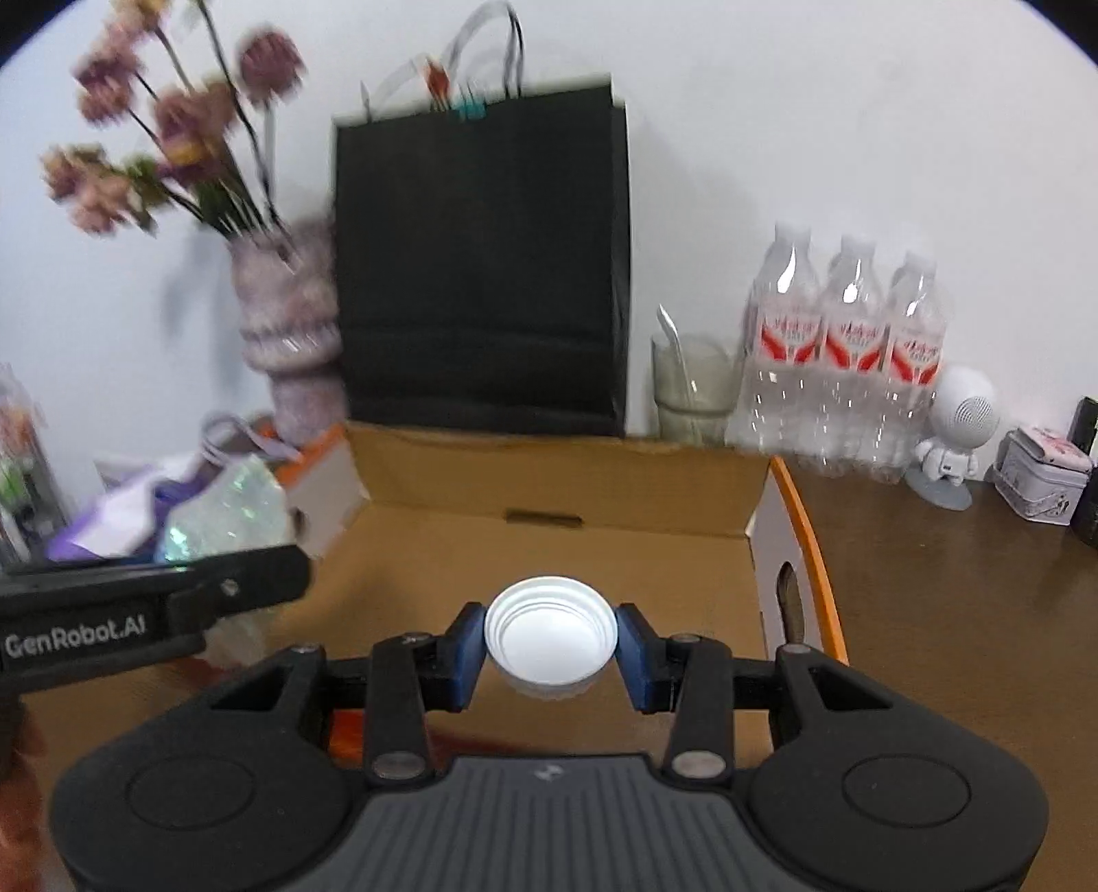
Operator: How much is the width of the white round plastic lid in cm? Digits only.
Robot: 3.2
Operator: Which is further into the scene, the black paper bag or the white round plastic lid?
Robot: black paper bag
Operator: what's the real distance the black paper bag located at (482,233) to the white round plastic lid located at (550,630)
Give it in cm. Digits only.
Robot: 33.5
